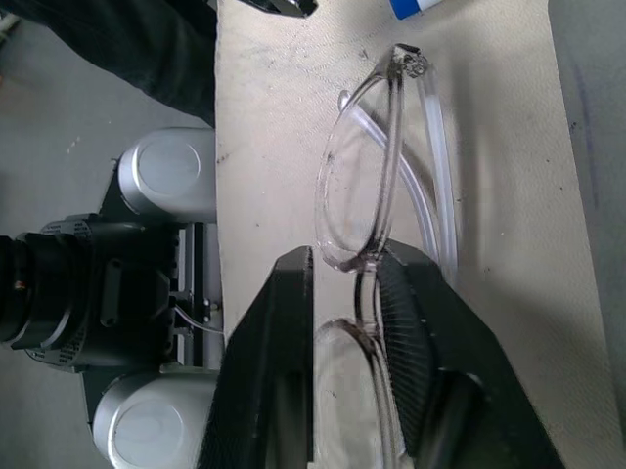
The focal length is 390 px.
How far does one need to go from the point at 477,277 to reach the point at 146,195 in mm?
303

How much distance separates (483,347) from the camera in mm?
64

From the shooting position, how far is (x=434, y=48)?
0.342 ft

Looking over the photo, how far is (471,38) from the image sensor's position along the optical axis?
3.82 inches

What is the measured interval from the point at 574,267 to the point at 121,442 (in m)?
0.32

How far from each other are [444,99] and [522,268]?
47mm

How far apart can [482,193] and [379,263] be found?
0.099 ft

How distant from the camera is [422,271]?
76mm

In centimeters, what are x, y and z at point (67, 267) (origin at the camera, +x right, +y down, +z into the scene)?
(-16.7, 2.4, 27.0)

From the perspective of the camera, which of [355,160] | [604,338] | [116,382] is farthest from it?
[116,382]

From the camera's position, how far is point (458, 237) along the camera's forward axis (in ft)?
0.31

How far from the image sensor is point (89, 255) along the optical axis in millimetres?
293

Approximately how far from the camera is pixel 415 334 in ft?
0.22

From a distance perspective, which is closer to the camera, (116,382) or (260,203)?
(260,203)

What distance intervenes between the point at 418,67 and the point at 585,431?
3.57 inches

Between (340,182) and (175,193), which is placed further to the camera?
(175,193)

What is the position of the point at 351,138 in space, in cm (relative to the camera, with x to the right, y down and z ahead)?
(1.4, -3.0, 12.1)

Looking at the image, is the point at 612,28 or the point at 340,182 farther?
the point at 340,182

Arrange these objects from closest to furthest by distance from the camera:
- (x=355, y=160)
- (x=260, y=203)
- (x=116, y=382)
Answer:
(x=355, y=160), (x=260, y=203), (x=116, y=382)

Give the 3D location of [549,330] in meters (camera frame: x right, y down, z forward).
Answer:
(0.051, 0.020, 0.079)

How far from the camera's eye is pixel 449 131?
0.322 ft

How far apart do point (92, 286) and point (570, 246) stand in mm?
301

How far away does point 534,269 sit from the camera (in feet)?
0.27
